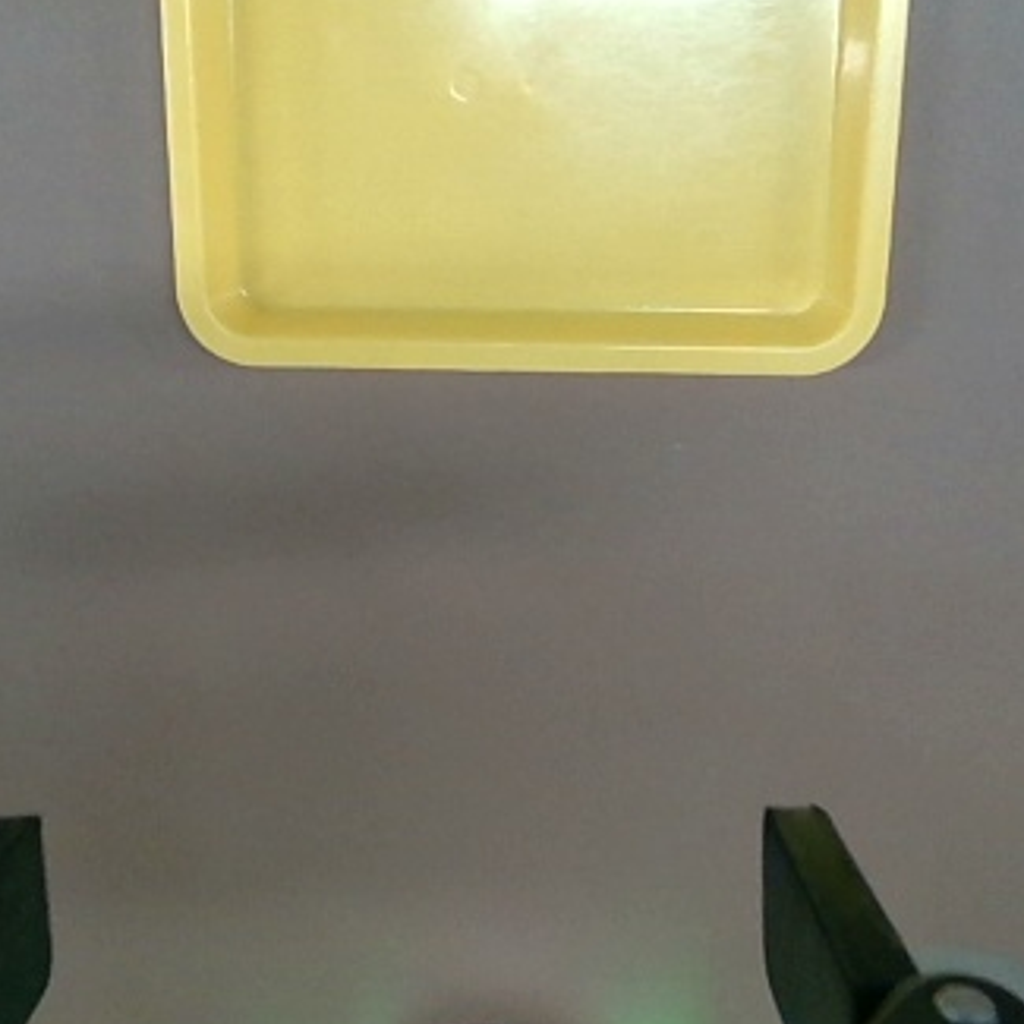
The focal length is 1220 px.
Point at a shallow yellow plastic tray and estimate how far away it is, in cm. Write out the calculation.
Pixel: (537, 45)
Edges: (168, 70), (899, 70)
Span in the image = 899 - 168 = 731 px
Physical span: about 33.0 cm
Distance from the camera = focal length * physical span / span in the image = 1220 * 33.0 / 731 = 55.1 cm
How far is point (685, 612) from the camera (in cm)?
63.1
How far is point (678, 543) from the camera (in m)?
0.622
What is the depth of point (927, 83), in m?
0.560
